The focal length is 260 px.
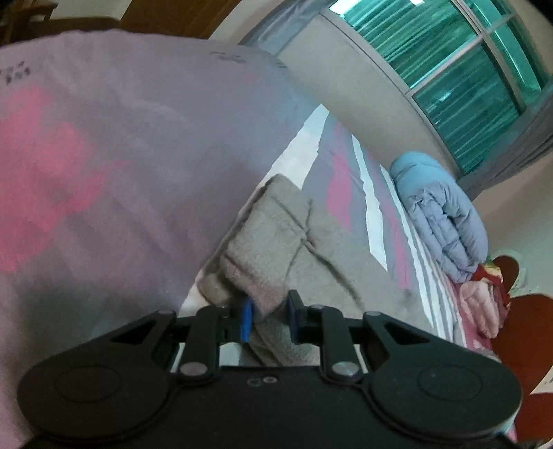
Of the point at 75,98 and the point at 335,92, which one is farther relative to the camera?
the point at 335,92

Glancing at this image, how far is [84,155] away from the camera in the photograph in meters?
0.128

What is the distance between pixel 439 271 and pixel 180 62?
97.9 cm

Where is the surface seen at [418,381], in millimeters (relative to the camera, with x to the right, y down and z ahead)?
(37, 36, 49)

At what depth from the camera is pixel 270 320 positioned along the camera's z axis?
5.49 inches

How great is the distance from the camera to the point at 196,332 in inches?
3.19

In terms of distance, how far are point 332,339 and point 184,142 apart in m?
0.202

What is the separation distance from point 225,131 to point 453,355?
285mm

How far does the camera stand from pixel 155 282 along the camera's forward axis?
129 millimetres

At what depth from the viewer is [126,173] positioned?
0.489 feet

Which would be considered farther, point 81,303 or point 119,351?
point 81,303

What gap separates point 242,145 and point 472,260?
1.113 m

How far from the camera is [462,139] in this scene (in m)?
1.412

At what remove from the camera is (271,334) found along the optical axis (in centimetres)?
13.9

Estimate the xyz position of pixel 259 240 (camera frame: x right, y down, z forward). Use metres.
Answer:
(-0.008, 0.003, 0.162)

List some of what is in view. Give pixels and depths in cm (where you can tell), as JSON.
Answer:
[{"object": "grey pants", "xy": [276, 249], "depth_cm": 16.4}, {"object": "folded blue quilt", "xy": [446, 221], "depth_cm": 83.7}, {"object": "dark wooden door", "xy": [166, 15]}, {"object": "window", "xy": [449, 65]}]

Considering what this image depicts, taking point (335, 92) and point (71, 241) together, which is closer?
point (71, 241)

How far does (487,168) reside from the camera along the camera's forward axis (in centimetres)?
132.3
